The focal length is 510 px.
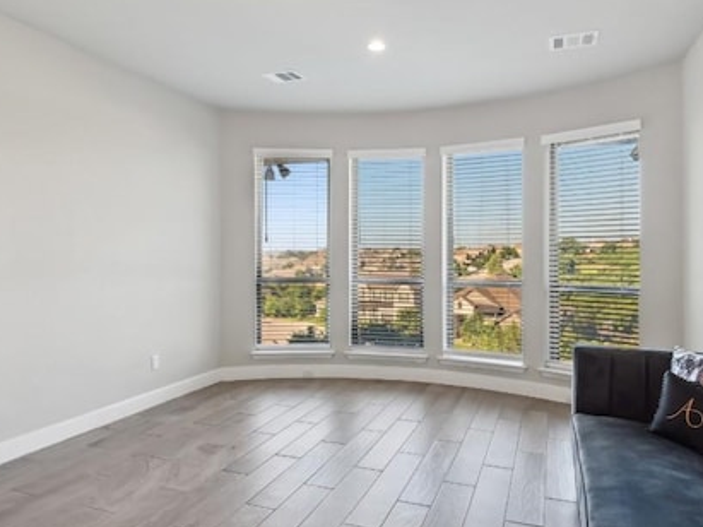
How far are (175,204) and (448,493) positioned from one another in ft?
11.4

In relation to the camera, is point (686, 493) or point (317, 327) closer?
point (686, 493)

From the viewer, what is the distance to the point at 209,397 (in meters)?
4.86

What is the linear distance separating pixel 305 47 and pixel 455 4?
116 cm

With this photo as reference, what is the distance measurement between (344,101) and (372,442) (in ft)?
10.4

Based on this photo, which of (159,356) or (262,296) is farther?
(262,296)

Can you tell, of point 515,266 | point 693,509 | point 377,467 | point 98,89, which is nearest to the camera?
point 693,509

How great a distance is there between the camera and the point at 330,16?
320cm

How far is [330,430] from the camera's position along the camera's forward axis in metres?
3.97

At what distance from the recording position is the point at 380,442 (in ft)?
12.2

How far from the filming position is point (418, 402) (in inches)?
183

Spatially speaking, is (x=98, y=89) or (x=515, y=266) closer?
(x=98, y=89)

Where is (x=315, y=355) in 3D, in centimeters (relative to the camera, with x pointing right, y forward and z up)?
(-39, 562, -99)

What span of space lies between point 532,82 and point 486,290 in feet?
6.55

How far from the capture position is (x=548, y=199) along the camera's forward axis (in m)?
4.71

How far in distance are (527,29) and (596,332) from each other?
103 inches

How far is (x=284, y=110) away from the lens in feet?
17.6

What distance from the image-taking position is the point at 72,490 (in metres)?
3.01

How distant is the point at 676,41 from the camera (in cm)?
357

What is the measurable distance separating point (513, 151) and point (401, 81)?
136 centimetres

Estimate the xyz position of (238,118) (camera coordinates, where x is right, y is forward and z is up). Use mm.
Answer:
(-1209, 5463, 1555)

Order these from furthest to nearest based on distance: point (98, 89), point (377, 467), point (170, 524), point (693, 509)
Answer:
point (98, 89), point (377, 467), point (170, 524), point (693, 509)

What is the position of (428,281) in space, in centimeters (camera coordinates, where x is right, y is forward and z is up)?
(81, 535, -18)
